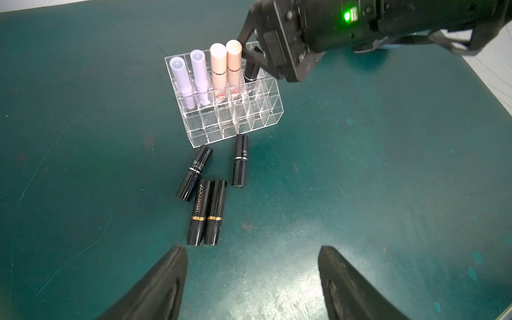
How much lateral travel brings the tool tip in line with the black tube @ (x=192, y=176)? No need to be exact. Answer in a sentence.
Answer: Taken left-right from the claw, the black tube @ (x=192, y=176) is located 8 centimeters left.
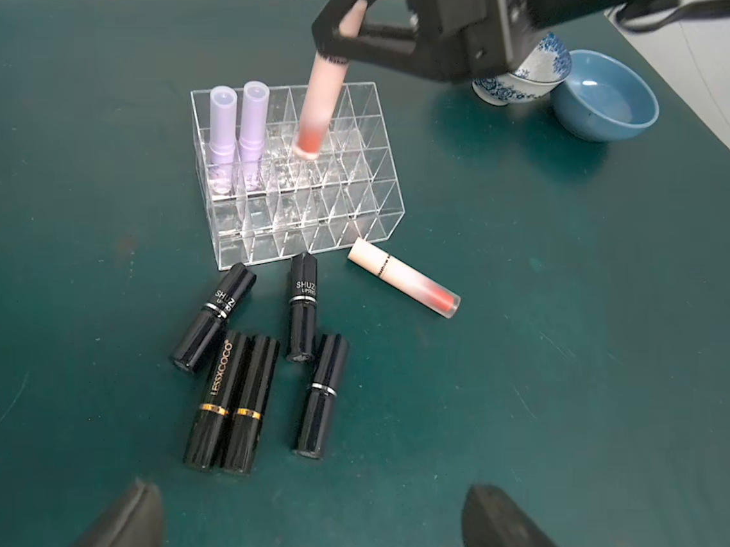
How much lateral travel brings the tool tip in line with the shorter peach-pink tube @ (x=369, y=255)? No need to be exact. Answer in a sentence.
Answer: Taken left-right from the claw, the shorter peach-pink tube @ (x=369, y=255) is located 4 centimeters right.
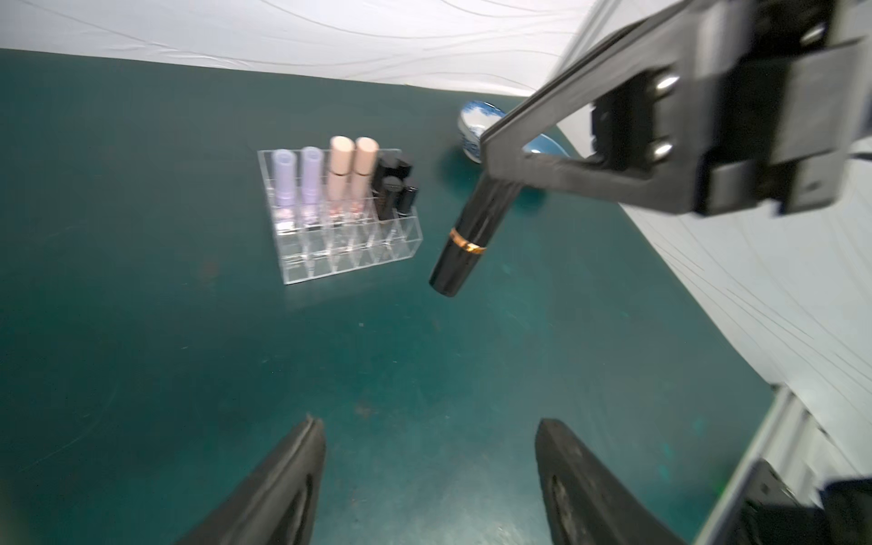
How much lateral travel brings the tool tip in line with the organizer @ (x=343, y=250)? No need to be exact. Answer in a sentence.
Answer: Taken left-right from the claw, the organizer @ (x=343, y=250) is located 10 centimeters left.
